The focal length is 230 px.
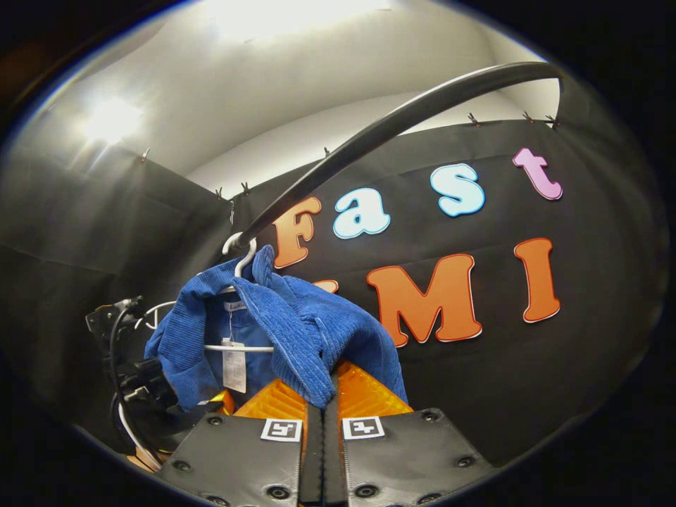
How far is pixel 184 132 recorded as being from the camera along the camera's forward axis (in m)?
1.58

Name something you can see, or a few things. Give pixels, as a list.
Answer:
- black rail (372, 133)

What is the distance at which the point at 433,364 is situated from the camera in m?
0.61

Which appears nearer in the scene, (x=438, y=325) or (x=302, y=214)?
(x=438, y=325)

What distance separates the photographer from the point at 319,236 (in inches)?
38.62

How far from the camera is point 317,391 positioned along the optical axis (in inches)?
3.42

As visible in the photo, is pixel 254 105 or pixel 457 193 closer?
pixel 457 193

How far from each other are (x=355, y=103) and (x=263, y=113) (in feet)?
2.88

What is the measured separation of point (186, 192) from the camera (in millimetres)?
978

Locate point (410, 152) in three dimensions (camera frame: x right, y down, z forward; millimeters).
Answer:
(347, -529, 910)

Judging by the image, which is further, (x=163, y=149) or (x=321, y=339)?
(x=163, y=149)

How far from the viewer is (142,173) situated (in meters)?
0.80

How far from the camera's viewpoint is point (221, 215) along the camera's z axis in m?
1.08

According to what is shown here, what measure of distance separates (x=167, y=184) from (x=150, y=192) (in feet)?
0.39

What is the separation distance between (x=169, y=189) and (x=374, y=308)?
4.059 feet

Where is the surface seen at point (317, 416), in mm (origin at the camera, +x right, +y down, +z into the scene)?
(-6, 78, 72)

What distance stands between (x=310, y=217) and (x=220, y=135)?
1784mm

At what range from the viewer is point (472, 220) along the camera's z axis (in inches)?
27.70
